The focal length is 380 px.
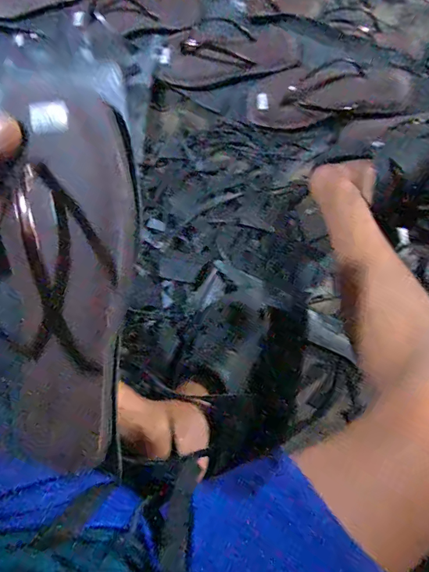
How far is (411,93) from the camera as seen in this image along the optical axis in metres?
0.598

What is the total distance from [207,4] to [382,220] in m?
0.469

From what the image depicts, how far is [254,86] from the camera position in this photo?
0.643m

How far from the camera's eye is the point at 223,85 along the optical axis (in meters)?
0.649

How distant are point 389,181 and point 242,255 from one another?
26.8cm

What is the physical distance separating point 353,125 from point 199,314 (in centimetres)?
39.9

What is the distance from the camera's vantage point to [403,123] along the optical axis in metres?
0.603

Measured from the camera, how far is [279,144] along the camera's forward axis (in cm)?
65.8

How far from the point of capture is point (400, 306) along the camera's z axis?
16.35 inches

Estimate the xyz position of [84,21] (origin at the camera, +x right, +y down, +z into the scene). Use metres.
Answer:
(-0.230, -0.469, 0.678)

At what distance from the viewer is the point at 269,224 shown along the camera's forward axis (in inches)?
24.76

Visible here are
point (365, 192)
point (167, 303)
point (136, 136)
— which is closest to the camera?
point (365, 192)

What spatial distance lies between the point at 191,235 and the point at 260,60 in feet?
1.039

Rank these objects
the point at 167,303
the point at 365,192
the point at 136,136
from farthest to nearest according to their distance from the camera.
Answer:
the point at 136,136 → the point at 167,303 → the point at 365,192

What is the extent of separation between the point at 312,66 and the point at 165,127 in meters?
0.258

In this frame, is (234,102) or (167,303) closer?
(167,303)

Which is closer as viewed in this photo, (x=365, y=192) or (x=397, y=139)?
(x=365, y=192)

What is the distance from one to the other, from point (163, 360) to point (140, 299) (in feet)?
0.327

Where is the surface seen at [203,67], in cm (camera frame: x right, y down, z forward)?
(-1.9, -36.9, 64.8)

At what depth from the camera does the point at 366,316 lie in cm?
42.0

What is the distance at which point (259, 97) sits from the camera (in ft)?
2.110

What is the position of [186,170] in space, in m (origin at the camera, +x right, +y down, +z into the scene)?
(-0.046, -0.192, 0.636)

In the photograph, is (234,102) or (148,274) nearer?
(148,274)
